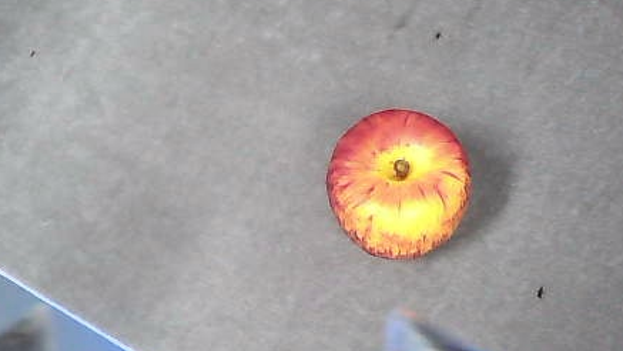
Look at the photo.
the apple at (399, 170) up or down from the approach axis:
down
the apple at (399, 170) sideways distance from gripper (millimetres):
right 86
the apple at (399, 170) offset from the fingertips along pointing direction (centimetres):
18
